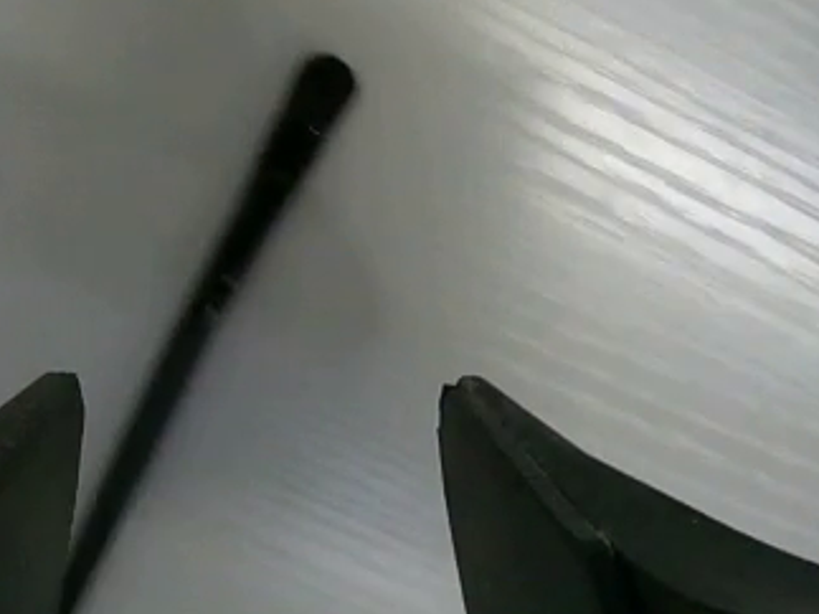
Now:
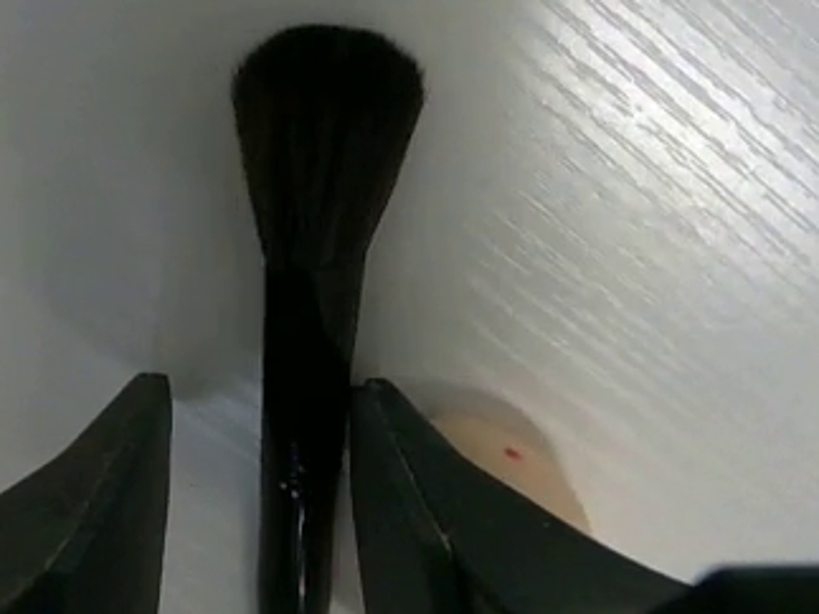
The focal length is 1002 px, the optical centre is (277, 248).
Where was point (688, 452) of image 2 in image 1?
out of view
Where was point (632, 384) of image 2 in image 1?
out of view
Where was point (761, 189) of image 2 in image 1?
out of view
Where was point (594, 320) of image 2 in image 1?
out of view
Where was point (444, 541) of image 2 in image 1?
on the gripper
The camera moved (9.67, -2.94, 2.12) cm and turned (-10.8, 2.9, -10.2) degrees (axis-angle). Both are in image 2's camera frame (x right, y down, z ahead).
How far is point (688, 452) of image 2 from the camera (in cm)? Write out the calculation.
In image 1: out of view, so can't triangulate
Depth by eye ≈ 14.9 cm
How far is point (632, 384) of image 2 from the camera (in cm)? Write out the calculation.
In image 1: out of view, so can't triangulate
Depth by eye ≈ 14.5 cm
